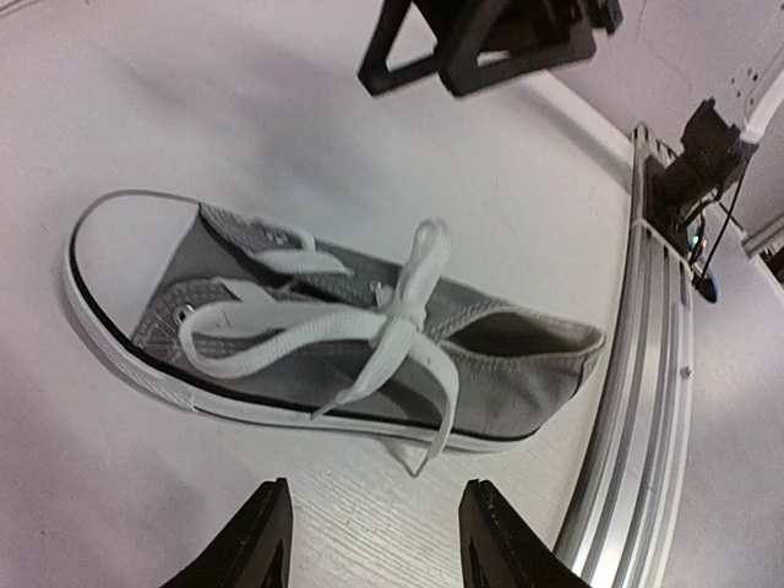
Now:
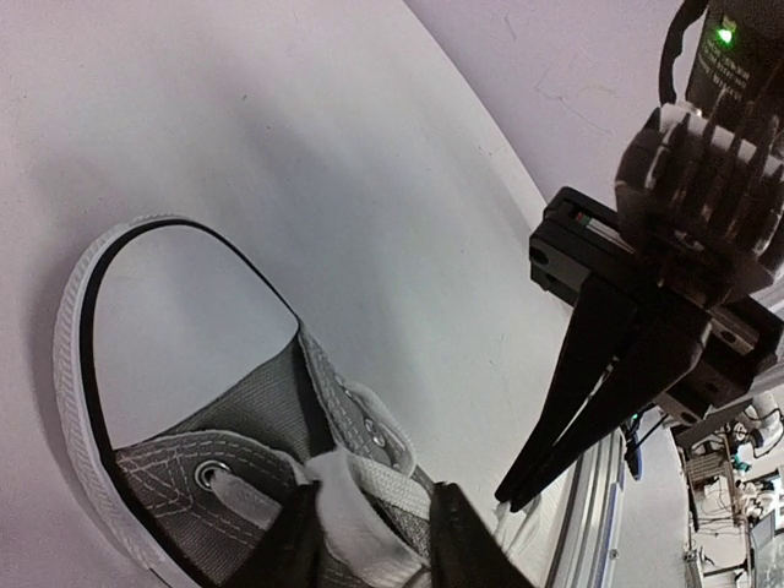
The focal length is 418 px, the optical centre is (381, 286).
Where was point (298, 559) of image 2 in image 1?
on the gripper
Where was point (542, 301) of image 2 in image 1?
[547, 151]
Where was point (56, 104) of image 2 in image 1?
[80, 135]
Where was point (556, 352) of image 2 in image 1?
[573, 190]
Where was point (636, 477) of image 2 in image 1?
[711, 301]
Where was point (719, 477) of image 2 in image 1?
out of view
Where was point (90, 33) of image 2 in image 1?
[86, 87]
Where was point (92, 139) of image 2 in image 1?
[109, 144]
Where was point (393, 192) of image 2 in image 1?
[354, 100]
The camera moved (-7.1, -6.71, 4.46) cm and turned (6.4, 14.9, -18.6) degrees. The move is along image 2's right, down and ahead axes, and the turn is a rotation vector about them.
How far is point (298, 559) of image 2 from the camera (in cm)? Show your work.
In image 1: it moves with the camera, so can't triangulate
Depth ≈ 6.7 cm
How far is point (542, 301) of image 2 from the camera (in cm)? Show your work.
In image 1: (547, 151)
Lens distortion: too large to triangulate
Depth ≈ 41.2 cm
